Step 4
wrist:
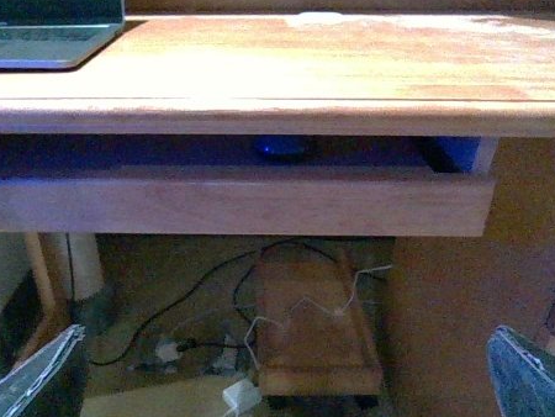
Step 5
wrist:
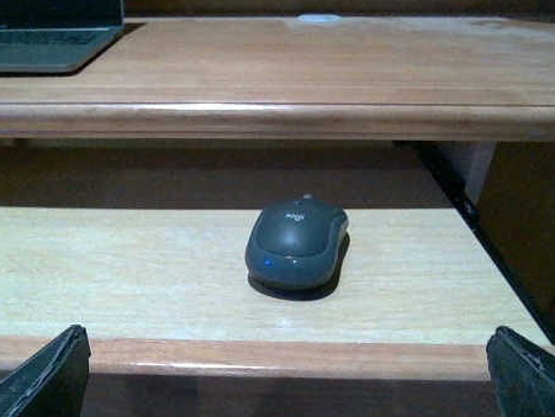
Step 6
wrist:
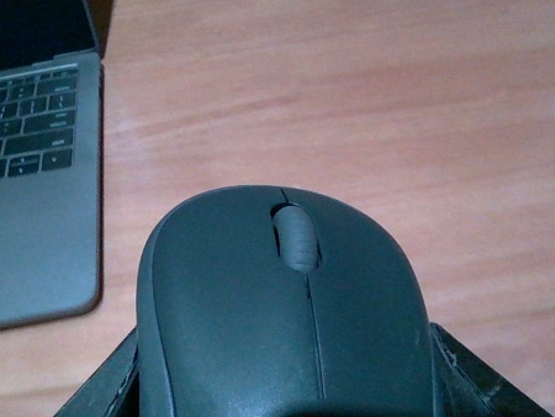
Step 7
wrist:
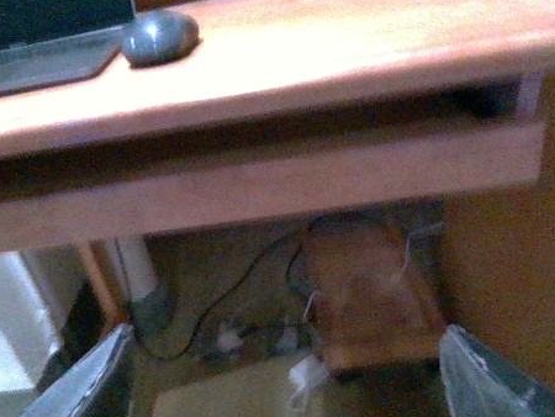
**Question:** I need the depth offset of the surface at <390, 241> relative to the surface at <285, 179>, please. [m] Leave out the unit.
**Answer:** 0.758

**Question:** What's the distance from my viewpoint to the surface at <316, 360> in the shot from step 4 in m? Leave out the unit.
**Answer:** 0.944

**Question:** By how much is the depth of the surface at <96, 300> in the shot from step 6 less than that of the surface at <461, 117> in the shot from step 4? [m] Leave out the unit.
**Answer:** 0.108

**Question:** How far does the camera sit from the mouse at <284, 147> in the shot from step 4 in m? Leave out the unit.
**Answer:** 0.397

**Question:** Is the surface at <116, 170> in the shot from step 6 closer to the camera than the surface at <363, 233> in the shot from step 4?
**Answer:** Yep.

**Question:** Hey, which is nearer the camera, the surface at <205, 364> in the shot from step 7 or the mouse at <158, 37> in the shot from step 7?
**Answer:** mouse at <158, 37> in the shot from step 7

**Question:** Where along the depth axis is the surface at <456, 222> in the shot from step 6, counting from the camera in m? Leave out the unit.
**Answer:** 0.268

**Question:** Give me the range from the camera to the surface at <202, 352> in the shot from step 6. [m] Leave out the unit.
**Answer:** 0.076

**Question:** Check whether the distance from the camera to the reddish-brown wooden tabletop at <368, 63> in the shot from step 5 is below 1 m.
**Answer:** Yep.

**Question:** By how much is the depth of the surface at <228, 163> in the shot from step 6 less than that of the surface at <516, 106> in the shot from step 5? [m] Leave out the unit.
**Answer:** 0.055

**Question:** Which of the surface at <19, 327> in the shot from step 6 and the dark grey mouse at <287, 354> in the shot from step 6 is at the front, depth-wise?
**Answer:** dark grey mouse at <287, 354> in the shot from step 6

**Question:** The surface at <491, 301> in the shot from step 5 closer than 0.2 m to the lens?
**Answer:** Nope.

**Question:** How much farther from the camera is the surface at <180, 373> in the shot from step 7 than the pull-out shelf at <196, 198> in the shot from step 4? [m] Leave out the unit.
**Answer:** 0.682

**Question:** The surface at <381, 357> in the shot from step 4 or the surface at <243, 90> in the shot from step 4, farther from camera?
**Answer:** surface at <381, 357> in the shot from step 4

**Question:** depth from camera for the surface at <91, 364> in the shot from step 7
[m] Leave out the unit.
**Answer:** 0.081

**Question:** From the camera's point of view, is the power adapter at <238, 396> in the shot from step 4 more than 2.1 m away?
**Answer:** Nope.

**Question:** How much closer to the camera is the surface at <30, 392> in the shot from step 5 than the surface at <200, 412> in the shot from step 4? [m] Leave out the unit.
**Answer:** 0.899

